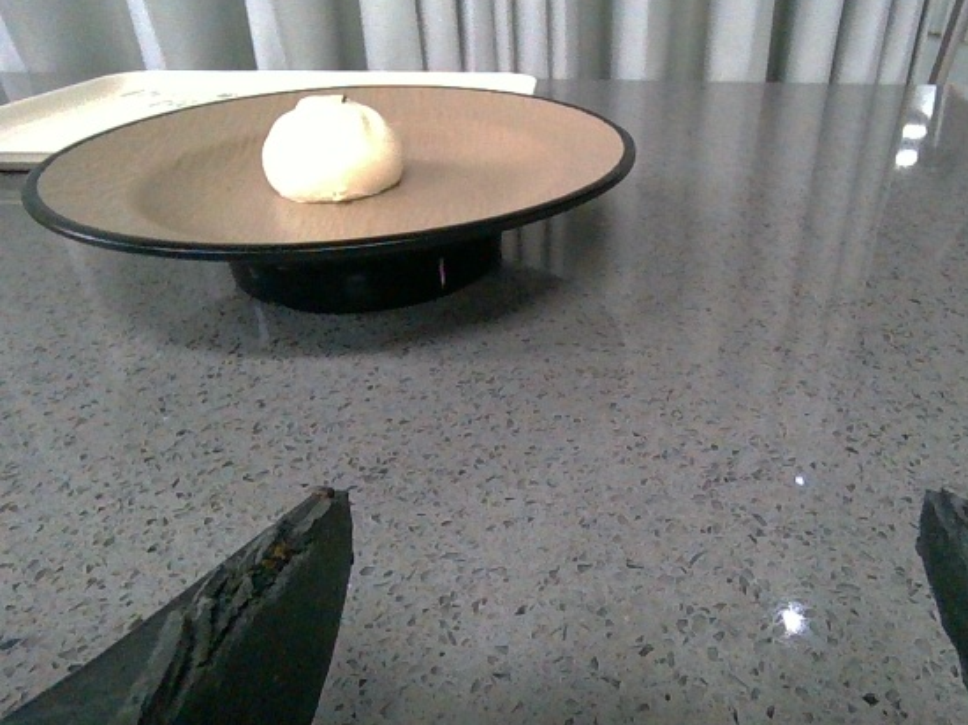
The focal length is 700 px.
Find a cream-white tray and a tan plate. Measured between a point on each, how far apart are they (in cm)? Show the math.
Cream-white tray: pixel (53, 120), depth: about 50.3 cm
Tan plate: pixel (169, 185), depth: about 28.0 cm
Offset across the image: about 23.4 cm
Depth offset = 50.3 - 28.0 = 22.3 cm
Straight-line distance = sqrt(offset across the image^2 + depth offset^2) = sqrt(23.4^2 + 22.3^2) = 32.3 cm
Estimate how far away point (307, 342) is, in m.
0.23
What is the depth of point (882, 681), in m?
0.13
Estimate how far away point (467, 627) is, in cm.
13.7
